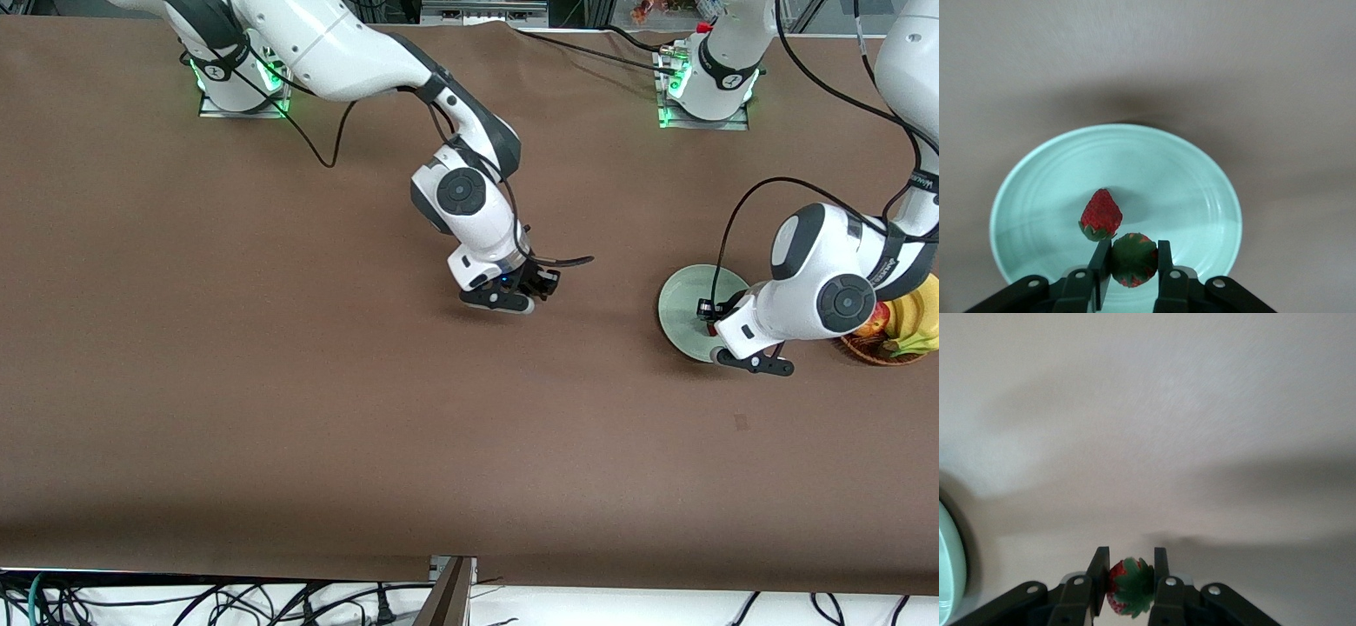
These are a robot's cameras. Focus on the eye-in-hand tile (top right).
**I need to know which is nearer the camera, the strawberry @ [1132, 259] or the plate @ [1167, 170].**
strawberry

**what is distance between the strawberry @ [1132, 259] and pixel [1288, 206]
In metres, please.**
0.167

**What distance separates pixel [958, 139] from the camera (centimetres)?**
18.8

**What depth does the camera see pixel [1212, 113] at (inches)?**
7.7

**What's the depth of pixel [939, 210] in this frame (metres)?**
0.207

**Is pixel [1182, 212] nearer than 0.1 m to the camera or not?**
No

